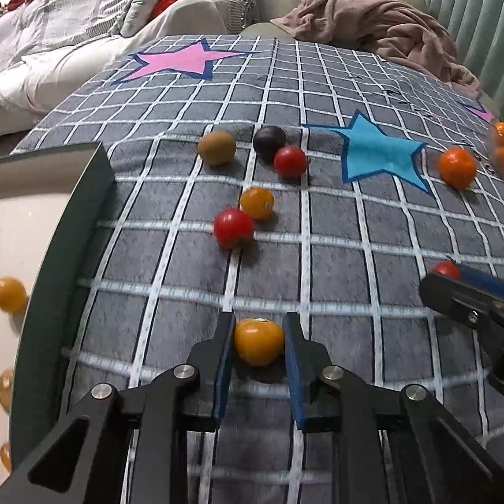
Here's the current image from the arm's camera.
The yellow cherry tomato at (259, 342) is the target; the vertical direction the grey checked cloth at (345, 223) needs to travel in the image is down.
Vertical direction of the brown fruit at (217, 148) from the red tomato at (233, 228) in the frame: up
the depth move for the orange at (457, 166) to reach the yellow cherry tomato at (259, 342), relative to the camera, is closer
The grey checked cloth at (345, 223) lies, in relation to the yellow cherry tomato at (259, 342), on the right side of it in the image.
